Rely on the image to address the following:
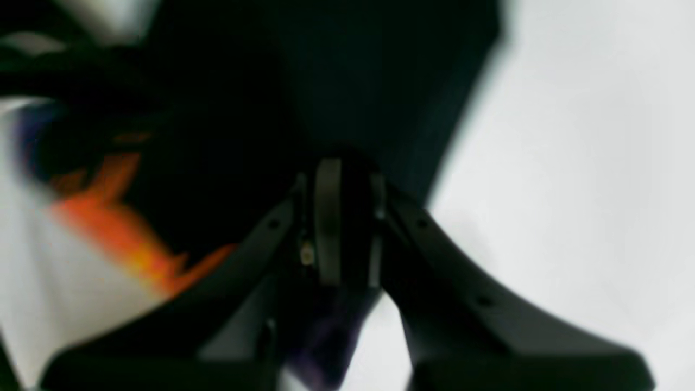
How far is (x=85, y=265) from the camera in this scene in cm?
15.4

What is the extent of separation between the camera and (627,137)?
140 mm

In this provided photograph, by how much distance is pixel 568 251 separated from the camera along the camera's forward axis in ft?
0.43

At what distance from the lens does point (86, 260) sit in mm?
154

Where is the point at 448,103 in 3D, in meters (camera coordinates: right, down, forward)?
(0.048, -0.044, 0.142)

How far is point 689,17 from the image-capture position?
0.487 ft

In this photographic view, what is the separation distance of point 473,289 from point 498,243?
0.09m

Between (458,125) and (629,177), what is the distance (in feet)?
0.27

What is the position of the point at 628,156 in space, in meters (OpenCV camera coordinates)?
(0.131, -0.019, 0.138)

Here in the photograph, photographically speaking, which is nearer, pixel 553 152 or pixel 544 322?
pixel 544 322

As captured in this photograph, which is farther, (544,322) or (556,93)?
(556,93)

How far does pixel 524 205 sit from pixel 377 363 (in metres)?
0.10

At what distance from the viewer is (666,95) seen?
142 mm

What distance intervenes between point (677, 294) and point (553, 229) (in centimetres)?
5.6

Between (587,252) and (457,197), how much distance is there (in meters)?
0.06

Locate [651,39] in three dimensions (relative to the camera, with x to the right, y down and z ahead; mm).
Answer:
(155, -80, 149)

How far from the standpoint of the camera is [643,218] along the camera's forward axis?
131 mm

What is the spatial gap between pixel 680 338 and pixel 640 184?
0.07m

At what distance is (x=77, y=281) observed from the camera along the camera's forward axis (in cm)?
15.2

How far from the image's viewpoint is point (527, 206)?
137mm
